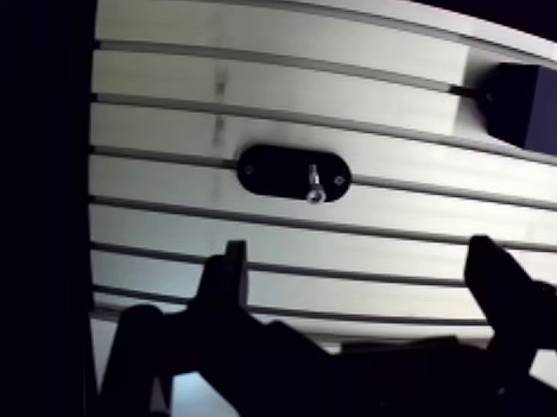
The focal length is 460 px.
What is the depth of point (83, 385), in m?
0.46
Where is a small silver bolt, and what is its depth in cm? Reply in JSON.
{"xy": [314, 187], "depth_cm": 37.7}
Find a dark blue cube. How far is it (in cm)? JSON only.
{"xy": [538, 111], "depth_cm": 33.8}
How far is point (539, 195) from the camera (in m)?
0.44
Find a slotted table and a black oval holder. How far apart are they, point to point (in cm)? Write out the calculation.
Slotted table: pixel (183, 226), depth ≈ 43.6 cm
Black oval holder: pixel (274, 170), depth ≈ 40.8 cm
Difference across the image ≈ 10.3 cm
Depth difference = 43.6 - 40.8 = 2.8 cm
Straight-line distance = √(difference across the image² + depth difference²) = √(10.3² + 2.8²) = 10.7 cm
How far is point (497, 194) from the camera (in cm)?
44.0
